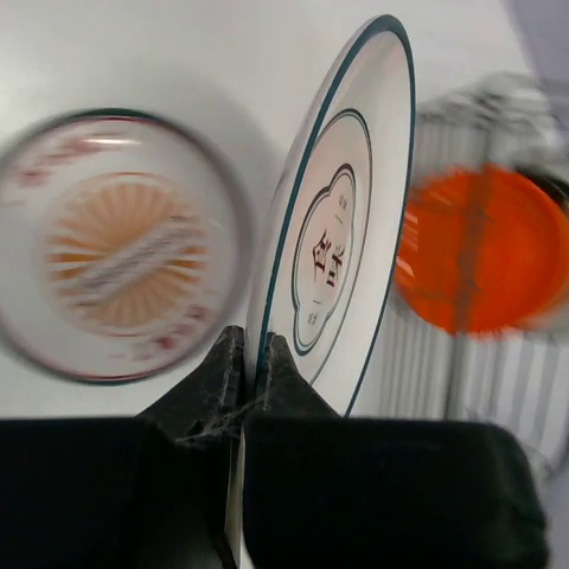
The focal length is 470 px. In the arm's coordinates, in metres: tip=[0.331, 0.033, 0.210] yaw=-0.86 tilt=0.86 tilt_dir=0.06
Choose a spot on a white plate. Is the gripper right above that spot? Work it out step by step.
White plate: at (110, 248)
Going straight down, the gripper lands at: (96, 256)
Gap right in the image ≈ 0.010 m
Gap up in the image ≈ 0.005 m
Image right, in the arm's axes = (cos(yaw), sin(yaw)) = (cos(-0.86), sin(-0.86)) = (0.652, -0.758)
Image up, in the arm's axes = (-sin(yaw), cos(yaw)) = (0.758, 0.652)
Move = gap right × image right + gap up × image up = 0.010 × (0.652, -0.758) + 0.005 × (0.758, 0.652) = (0.010, -0.004) m
Goal = tip + move = (0.331, 0.033) + (0.010, -0.004) = (0.341, 0.029) m
Length of the move = √(0.010² + (-0.004)²) = 0.011 m
Lined up (within 0.02 m)? 0.011 < 0.02, so yes
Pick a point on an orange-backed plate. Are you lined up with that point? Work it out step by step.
Orange-backed plate: at (486, 249)
Going straight down, the gripper lands at: (96, 256)
Gap right in the image ≈ 0.300 m
Gap up in the image ≈ -0.009 m
Image right, in the arm's axes = (cos(yaw), sin(yaw)) = (cos(-0.86), sin(-0.86)) = (0.652, -0.758)
Image up, in the arm's axes = (-sin(yaw), cos(yaw)) = (0.758, 0.652)
Move = gap right × image right + gap up × image up = 0.300 × (0.652, -0.758) + (-0.009) × (0.758, 0.652) = (0.189, -0.233) m
Goal = tip + move = (0.331, 0.033) + (0.189, -0.233) = (0.520, -0.200) m
Length of the move = √(0.189² + (-0.233)²) = 0.300 m
Lined up (within 0.02 m)? 0.300 ≥ 0.02, so no
